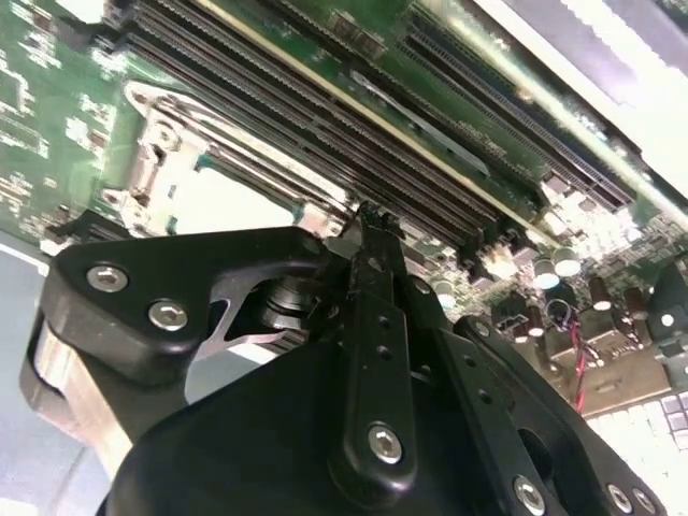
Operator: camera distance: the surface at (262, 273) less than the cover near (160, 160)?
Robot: Yes.
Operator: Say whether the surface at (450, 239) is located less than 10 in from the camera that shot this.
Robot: Yes.
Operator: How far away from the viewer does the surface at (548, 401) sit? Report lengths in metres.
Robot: It's about 0.097 m away.
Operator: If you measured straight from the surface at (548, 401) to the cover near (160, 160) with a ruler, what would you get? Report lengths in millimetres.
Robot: They're about 143 mm apart.
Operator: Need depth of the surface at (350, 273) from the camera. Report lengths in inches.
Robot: Approximately 4.5 in.
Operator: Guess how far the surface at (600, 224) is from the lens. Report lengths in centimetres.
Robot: 15.0 cm, roughly.
